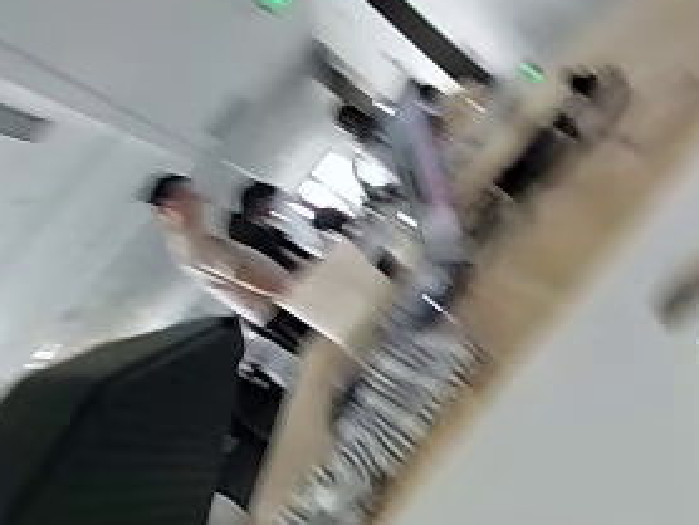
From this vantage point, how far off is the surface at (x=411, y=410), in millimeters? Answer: 661 millimeters.
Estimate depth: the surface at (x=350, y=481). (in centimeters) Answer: The camera is 64.4 centimeters from the surface at (x=350, y=481).
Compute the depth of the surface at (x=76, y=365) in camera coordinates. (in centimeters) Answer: Somewhere near 7.6 centimeters.
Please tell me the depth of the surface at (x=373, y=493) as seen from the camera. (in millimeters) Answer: I'd estimate 594 millimeters.
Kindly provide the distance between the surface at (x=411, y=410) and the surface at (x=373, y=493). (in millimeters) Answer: Around 92 millimeters.
